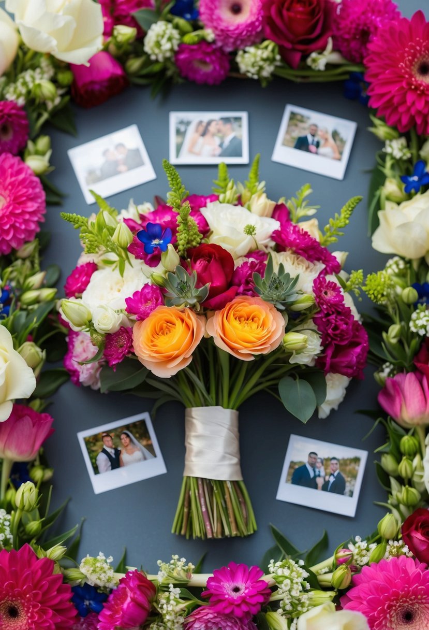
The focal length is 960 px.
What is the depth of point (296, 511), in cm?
107.9
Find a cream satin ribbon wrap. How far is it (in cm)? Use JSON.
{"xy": [212, 443], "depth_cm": 104.0}
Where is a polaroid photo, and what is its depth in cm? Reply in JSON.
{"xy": [322, 475], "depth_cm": 108.0}
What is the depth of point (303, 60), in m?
1.15
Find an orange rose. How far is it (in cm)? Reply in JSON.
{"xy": [247, 327], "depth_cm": 96.4}
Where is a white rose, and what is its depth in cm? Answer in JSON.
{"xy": [235, 227], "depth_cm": 102.5}
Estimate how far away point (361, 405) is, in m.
1.10
